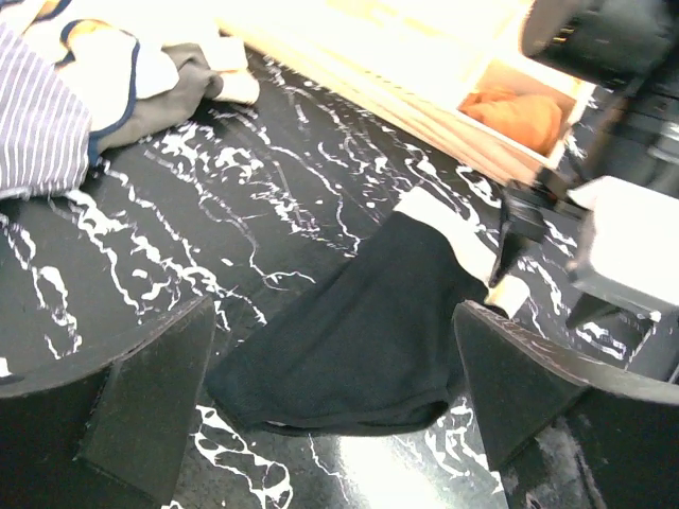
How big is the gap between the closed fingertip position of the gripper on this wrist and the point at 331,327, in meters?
0.186

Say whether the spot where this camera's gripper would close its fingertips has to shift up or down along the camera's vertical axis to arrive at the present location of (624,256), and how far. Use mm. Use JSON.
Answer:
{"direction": "up", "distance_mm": 20}

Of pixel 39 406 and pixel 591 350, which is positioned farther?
pixel 591 350

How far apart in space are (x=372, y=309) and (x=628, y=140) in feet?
0.679

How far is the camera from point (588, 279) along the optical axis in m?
0.176

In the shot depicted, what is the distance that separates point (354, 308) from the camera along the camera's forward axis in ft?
1.123

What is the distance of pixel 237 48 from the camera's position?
43.7 cm

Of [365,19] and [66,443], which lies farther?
[365,19]

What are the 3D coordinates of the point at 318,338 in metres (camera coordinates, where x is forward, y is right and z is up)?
(0.326, -0.017, -0.063)

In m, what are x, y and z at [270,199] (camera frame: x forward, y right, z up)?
(0.383, -0.066, 0.054)

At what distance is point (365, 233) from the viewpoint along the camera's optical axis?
378mm

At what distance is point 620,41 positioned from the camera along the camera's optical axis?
19.4cm

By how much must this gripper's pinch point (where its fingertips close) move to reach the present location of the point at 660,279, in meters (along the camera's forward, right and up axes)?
(0.012, 0.128, 0.011)

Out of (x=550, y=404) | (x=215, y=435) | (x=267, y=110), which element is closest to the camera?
(x=550, y=404)

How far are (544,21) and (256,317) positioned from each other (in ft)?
0.874

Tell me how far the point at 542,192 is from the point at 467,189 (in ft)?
0.462

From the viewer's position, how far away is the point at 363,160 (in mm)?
420

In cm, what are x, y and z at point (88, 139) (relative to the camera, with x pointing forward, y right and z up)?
(36.4, -22.4, 10.6)

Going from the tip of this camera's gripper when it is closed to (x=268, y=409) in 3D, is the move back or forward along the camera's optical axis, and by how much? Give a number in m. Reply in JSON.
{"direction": "forward", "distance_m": 0.147}

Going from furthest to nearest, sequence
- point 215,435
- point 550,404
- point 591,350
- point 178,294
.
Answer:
point 591,350
point 178,294
point 215,435
point 550,404

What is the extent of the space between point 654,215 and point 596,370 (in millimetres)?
118

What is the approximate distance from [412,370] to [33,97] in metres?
0.396

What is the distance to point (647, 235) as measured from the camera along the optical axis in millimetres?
166

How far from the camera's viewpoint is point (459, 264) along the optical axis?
1.229 feet

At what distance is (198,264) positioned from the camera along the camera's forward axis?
0.343 m

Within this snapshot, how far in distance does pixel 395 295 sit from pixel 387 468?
0.436 feet

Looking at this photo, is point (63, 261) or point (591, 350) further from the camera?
point (591, 350)
